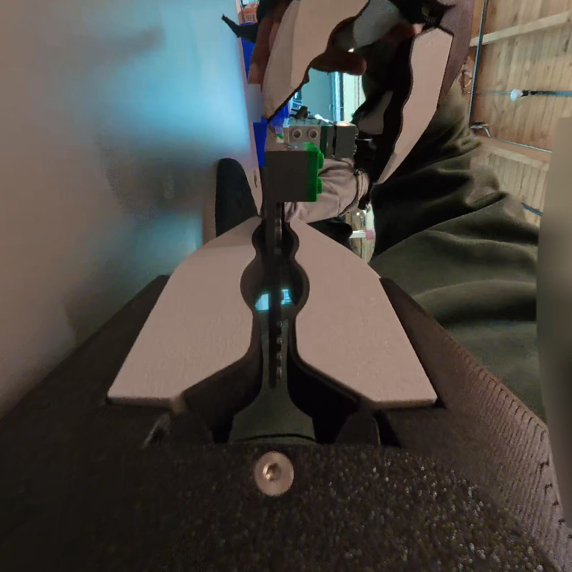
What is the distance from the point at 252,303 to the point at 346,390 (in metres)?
0.05

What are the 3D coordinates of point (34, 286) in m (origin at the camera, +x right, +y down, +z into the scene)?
(-0.074, -0.001, 0.097)

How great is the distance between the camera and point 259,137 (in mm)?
652

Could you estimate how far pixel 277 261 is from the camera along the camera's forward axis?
113 millimetres

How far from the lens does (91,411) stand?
0.06 metres

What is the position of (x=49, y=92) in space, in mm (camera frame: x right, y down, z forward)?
(-79, -65, 101)

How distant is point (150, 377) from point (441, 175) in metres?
0.39

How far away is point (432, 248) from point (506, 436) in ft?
1.03

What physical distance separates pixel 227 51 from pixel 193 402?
477mm

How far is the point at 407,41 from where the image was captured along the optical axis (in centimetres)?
17.3

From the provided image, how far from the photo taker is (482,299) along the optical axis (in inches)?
11.00

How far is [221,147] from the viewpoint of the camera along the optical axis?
340 millimetres

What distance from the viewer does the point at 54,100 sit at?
4.07 inches

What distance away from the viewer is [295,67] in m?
0.15

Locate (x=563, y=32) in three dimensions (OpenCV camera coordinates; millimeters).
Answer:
(2697, -2468, 2965)

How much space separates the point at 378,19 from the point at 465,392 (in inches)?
9.17

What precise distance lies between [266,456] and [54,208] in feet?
0.33

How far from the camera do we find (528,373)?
0.763 ft
